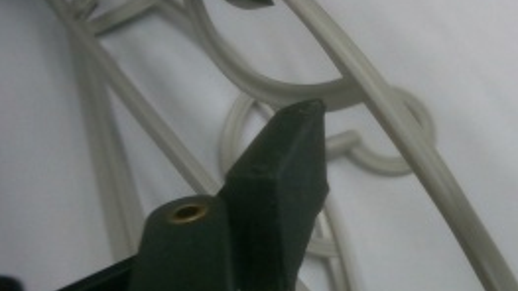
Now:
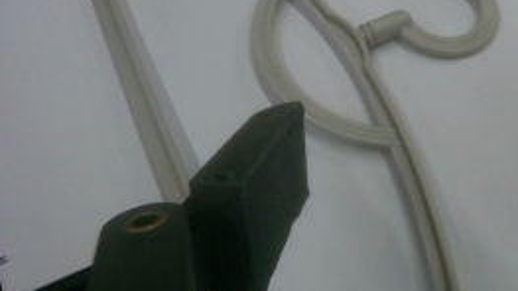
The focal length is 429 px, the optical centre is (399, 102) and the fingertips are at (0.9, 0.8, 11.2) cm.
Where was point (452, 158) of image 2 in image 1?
[381, 269]
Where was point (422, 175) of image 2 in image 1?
[354, 286]
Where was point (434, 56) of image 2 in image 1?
[376, 172]
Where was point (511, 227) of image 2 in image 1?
out of view
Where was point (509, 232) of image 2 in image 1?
out of view
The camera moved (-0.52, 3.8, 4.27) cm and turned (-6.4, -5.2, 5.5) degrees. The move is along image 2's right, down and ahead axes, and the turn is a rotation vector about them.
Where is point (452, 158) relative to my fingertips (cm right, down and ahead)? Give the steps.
Same point in image 1: (381, 269)
Lens distortion: small
Corrected for the turn = (381, 269) rotated by (6.4, 5.2, -5.5) degrees = (433, 215)
Disparity in y = 215 - 158 = 57 px
Pixels from centre = 215 - 102 = 113 px
Depth = (focal length * move down - pixels from centre * move ahead) / disparity = (429 * 3.8 - 113 * 4.27) / 57 = (1630.2 - 482.51) / 57 = 1147.69 / 57 = 20.1 cm
Right of the camera = (x - centre x) * depth / focal length = (452 - 399) * 20.1 / 429 = 2.5 cm
Down from the camera = (y - centre y) * depth / focal length = (158 - 102) * 20.1 / 429 = 2.6 cm
Offset = (right, down, depth) - fingertips = (2.5, 2.6, 20.1) - (0.9, 0.8, 11.2) = (1.6, 1.8, 8.9) cm
Would closing now pinch that exact spot? no
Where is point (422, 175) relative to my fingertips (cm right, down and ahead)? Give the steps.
Same point in image 1: (354, 286)
Lens distortion: small
Corrected for the turn = (354, 286) rotated by (6.4, 5.2, -5.5) degrees = (409, 233)
Disparity in y = 233 - 175 = 58 px
Pixels from centre = 233 - 102 = 131 px
Depth = (focal length * move down - pixels from centre * move ahead) / disparity = (429 * 3.8 - 131 * 4.27) / 58 = (1630.2 - 559.37) / 58 = 1070.83 / 58 = 18.5 cm
Right of the camera = (x - centre x) * depth / focal length = (422 - 399) * 18.5 / 429 = 1.0 cm
Down from the camera = (y - centre y) * depth / focal length = (175 - 102) * 18.5 / 429 = 3.1 cm
Offset = (right, down, depth) - fingertips = (1.0, 3.1, 18.5) - (0.9, 0.8, 11.2) = (0.1, 2.3, 7.3) cm
Would closing now pinch that exact spot? no
